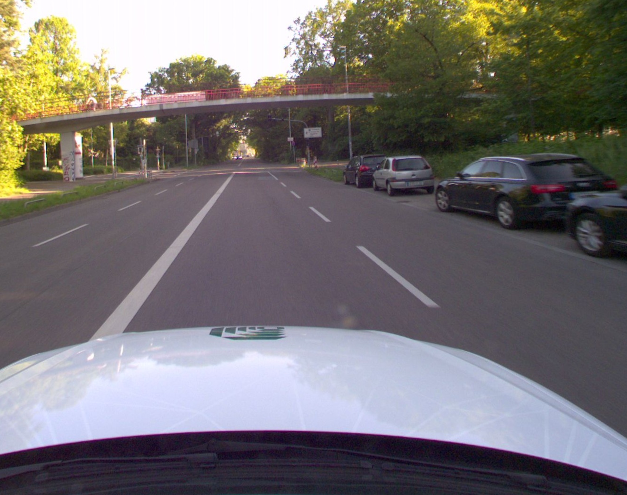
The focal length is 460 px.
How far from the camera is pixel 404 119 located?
25285 mm

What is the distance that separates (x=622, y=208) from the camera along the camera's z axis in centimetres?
695

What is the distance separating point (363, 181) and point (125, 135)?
48129 millimetres

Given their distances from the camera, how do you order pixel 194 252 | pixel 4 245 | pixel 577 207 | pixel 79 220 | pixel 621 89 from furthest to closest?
pixel 621 89
pixel 79 220
pixel 4 245
pixel 577 207
pixel 194 252

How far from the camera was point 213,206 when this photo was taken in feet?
44.5

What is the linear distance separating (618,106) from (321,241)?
39.6 feet

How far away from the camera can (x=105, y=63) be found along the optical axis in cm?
6090

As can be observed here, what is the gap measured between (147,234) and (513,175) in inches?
296

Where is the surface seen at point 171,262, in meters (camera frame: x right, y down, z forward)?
(-2.08, 0.23, 6.53)

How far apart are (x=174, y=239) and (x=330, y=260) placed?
3.12m

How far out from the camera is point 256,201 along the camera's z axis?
14.8 m

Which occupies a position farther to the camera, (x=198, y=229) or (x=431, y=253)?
(x=198, y=229)

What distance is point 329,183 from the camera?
973 inches

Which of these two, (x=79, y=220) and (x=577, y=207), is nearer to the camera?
(x=577, y=207)

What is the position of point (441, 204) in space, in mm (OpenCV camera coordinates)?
(3323, -1212, 13085)

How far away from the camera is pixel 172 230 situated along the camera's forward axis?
30.8 ft

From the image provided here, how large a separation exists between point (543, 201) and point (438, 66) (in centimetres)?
2075

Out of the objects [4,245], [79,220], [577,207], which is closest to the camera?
[577,207]

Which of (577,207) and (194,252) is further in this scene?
(577,207)

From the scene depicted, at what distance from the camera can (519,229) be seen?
9971 millimetres

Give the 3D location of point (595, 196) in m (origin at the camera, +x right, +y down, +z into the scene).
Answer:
(4.09, -0.83, 7.54)

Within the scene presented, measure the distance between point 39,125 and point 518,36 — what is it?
31811mm

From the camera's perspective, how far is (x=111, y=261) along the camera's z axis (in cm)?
672
